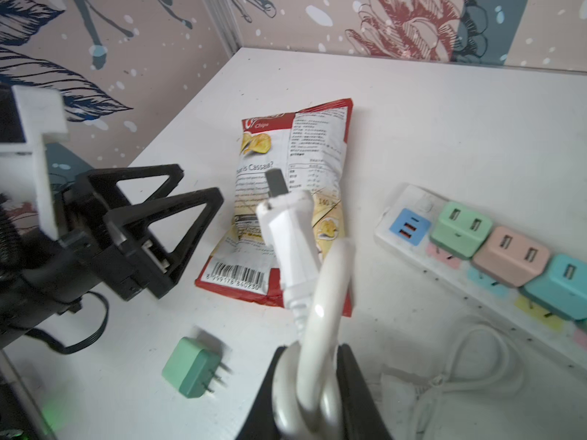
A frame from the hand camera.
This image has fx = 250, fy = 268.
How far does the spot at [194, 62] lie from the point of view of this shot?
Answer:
Roughly 64.6 cm from the viewpoint.
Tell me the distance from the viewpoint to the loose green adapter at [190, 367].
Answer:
26.8 cm, roughly.
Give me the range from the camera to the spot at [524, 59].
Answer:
Its depth is about 38.3 cm.
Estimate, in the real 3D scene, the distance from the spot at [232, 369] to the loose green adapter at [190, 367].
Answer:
I'd say 4.3 cm.
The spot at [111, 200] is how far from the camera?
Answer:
Depth: 25.7 cm.
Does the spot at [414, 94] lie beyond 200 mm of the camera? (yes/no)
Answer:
Yes
